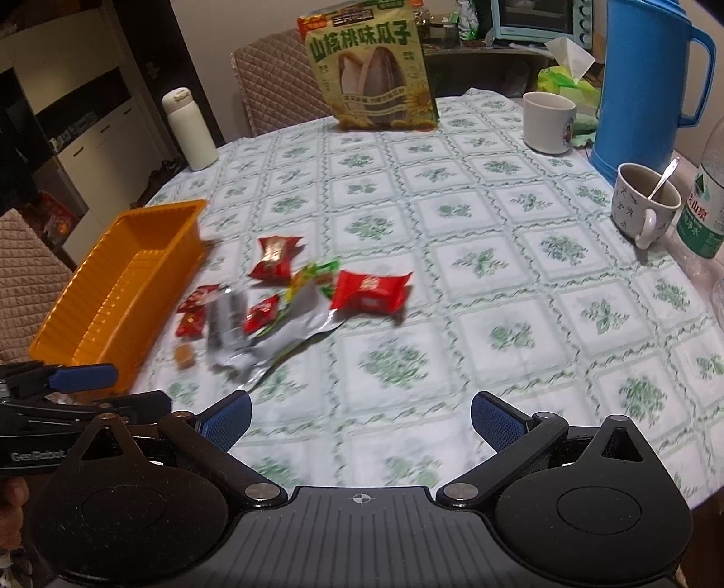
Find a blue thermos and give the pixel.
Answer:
(643, 86)

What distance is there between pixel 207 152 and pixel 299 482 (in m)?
0.648

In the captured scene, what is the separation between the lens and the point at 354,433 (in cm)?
23.9

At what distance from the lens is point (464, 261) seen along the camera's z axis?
0.319 meters

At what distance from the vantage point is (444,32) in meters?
0.816

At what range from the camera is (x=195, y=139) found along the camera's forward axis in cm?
56.0

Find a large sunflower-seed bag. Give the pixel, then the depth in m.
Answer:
(376,68), 0.436 m

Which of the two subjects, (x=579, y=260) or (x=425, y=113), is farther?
(x=425, y=113)

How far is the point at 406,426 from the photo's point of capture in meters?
0.234

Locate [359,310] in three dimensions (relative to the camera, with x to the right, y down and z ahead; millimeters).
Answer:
(-2, -3, 307)

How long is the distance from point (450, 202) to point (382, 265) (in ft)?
0.413

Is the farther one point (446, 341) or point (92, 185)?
point (92, 185)

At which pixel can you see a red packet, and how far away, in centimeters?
(369, 292), 28.3 centimeters

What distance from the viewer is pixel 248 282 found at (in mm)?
359

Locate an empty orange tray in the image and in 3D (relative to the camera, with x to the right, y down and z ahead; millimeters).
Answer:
(122, 290), at (-351, -34, 408)

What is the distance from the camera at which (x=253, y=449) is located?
242 mm

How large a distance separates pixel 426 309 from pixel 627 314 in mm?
198

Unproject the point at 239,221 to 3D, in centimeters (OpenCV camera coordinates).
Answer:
(-17.0, -12.7, 43.9)

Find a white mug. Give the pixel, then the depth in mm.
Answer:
(550, 122), 375 mm

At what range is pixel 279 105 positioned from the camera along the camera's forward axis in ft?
3.490

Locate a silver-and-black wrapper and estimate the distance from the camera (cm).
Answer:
(231,326), 29.5 cm

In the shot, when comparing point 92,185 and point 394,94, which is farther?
point 92,185

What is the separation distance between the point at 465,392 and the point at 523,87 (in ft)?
4.257
